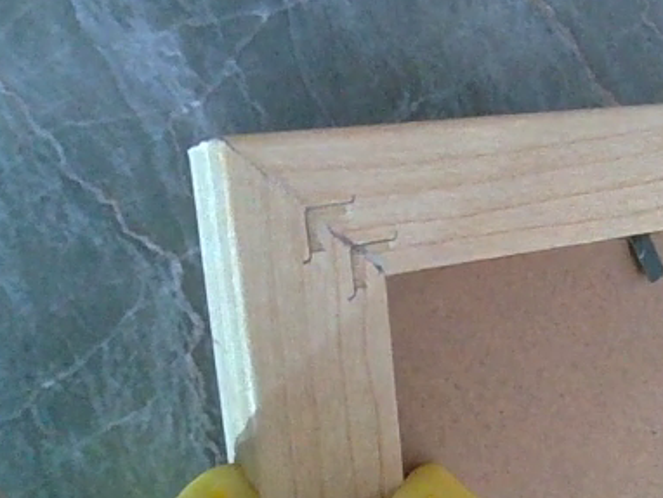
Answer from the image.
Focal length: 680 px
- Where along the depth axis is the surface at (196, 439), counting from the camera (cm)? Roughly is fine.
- Its depth is about 10cm.
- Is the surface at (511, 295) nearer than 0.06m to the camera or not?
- nope
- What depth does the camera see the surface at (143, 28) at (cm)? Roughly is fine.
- The surface at (143, 28) sits about 10cm away.
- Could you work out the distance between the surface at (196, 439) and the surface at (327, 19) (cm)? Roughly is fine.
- Best guess: 7cm.
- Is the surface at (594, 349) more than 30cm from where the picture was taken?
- nope
